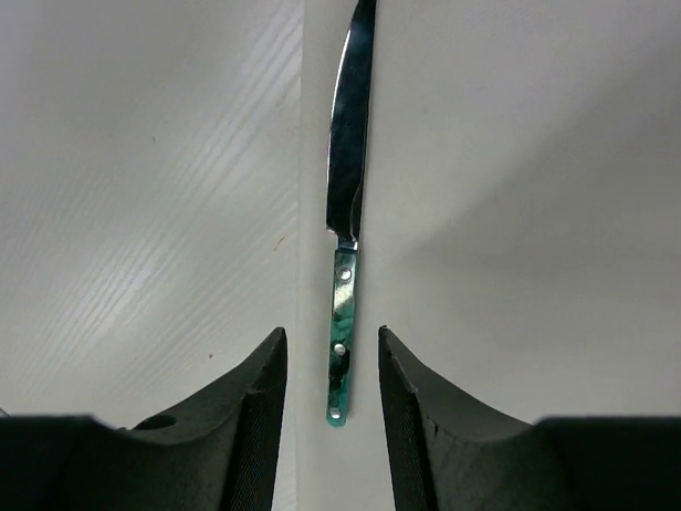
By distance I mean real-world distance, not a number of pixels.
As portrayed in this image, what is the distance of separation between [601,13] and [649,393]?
184 mm

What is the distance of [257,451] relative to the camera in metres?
0.092

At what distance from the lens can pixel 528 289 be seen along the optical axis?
214 millimetres

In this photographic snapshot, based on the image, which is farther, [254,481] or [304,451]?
[304,451]

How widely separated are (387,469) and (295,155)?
0.215 metres

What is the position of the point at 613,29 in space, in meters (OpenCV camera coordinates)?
(0.103, -0.086, 0.163)

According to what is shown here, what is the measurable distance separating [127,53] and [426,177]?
15.9cm

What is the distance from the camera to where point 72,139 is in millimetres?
239

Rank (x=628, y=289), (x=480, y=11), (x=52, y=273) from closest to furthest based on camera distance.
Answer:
(x=480, y=11), (x=628, y=289), (x=52, y=273)

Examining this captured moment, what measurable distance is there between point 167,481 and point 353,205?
0.173 m

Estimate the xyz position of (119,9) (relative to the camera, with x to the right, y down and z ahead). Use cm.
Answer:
(-10.5, -11.7, 20.3)

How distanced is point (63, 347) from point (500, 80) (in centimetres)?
33.6

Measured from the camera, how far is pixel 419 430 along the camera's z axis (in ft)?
0.248

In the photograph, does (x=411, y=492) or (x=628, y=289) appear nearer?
(x=411, y=492)

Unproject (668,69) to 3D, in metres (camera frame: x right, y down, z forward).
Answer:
(0.125, -0.071, 0.165)

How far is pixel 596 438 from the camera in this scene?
0.104ft

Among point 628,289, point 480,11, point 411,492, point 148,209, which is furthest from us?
point 148,209

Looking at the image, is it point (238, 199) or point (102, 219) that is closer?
point (238, 199)

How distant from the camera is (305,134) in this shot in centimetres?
20.7

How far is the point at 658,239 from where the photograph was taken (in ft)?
0.625

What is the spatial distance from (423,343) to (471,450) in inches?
7.82

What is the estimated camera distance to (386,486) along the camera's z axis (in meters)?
0.297

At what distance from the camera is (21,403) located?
1.185 ft
